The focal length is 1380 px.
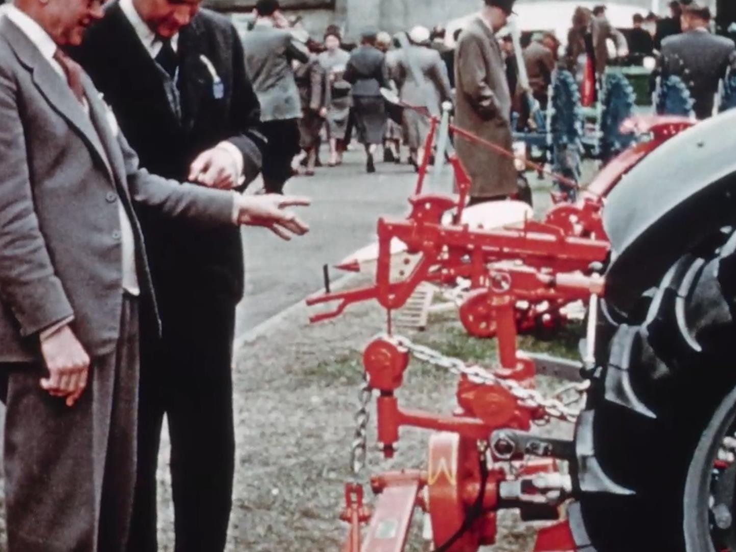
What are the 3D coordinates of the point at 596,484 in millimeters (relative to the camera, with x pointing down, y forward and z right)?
(424, 2790, 465)

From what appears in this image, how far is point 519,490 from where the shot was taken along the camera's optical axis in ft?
11.9

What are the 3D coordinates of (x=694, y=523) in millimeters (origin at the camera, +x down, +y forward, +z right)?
(484, 2684, 640)

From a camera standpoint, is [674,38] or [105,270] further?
[674,38]

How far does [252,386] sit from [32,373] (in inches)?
157

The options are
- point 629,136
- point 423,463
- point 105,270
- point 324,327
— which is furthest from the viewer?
point 629,136

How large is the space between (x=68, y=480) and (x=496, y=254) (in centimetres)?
366

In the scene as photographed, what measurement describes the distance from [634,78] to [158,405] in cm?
1495

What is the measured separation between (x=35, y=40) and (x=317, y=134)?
58.8 feet

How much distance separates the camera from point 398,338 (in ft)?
13.1

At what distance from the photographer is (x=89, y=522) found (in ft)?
10.1

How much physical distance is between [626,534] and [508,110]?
744 cm

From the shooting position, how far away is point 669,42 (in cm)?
1287

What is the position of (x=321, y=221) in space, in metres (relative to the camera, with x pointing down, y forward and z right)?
(-0.56, 14.12, -0.47)

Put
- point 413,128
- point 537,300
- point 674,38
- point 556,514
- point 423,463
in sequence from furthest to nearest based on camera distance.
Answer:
point 413,128 > point 674,38 > point 537,300 > point 423,463 > point 556,514

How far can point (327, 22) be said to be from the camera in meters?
40.4

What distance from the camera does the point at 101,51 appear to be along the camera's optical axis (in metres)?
3.56

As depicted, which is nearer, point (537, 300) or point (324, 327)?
point (537, 300)

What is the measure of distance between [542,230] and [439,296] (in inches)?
105

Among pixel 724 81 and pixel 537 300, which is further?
pixel 724 81

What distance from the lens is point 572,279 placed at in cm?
422

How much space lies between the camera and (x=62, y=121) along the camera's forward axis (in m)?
2.99

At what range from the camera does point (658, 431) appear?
2.66 metres
